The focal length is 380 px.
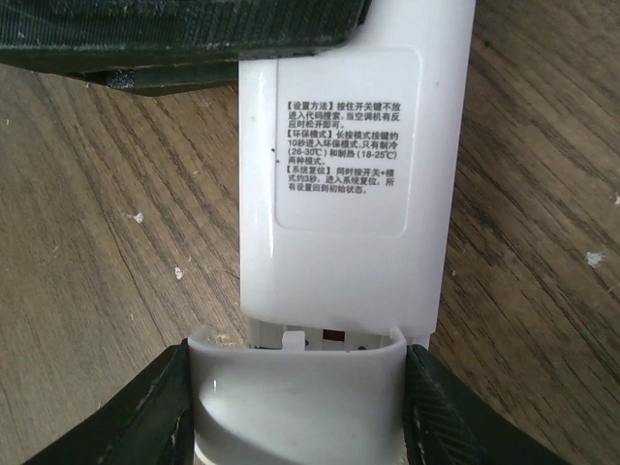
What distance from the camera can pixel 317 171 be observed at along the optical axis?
3.51 inches

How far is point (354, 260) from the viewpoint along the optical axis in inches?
3.63

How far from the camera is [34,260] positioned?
0.612 ft

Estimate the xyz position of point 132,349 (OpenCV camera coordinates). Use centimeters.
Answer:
(-7.5, 5.0, 15.9)

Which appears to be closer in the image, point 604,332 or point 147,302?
point 604,332

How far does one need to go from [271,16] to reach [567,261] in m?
0.101

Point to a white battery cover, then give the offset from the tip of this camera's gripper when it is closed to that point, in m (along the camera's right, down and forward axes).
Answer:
(301, 372), offset (-0.003, -0.004, -0.013)

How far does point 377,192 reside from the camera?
0.088 m

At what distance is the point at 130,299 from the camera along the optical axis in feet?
0.532

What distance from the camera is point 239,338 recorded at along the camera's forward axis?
141 millimetres

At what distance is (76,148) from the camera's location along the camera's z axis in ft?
0.601

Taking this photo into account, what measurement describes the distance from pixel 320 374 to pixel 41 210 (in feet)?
0.584

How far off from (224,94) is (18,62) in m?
0.083

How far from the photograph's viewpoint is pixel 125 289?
16.4cm

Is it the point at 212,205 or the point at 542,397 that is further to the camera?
the point at 212,205

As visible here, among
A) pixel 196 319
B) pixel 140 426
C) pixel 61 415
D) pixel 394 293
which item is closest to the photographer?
pixel 140 426

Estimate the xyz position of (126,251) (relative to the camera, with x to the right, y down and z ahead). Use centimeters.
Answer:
(-8.0, 0.8, 16.5)

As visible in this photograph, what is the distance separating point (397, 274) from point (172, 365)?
55mm
